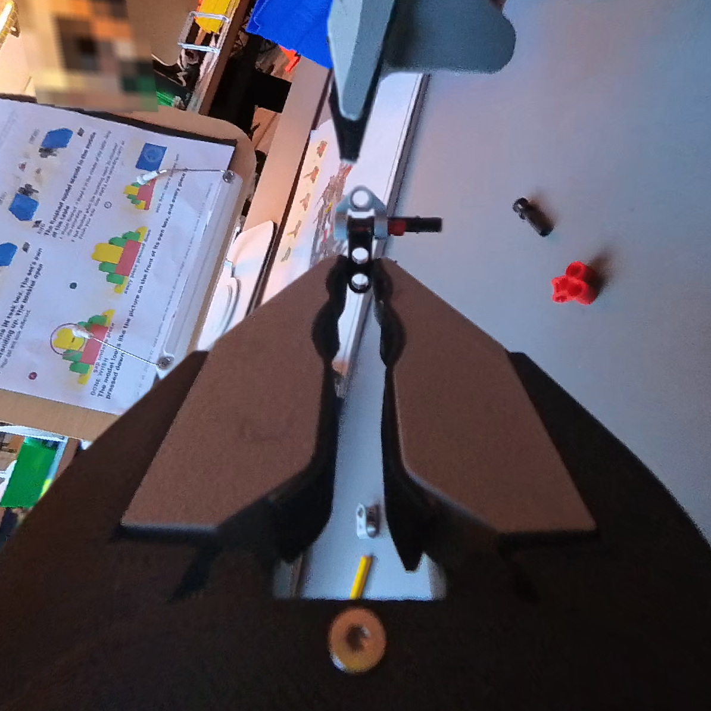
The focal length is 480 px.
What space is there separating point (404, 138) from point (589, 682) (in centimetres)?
33.1

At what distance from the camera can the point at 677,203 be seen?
0.519ft

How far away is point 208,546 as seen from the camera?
0.217 feet

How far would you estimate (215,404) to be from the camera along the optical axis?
8.5 centimetres

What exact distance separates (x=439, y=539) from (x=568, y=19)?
0.875 ft

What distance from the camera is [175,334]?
426 millimetres

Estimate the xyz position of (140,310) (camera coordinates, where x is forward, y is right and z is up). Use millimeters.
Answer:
(442, -198, 44)

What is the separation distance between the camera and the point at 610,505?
6.9 centimetres

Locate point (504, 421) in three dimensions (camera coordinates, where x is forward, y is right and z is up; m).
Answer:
(0.081, 0.025, -0.010)

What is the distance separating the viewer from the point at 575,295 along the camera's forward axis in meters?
0.177

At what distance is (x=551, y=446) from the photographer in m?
0.077

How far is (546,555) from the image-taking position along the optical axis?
0.064m

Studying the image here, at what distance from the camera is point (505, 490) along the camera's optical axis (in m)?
0.071

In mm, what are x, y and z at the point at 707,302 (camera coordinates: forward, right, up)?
(143, 107, 17)
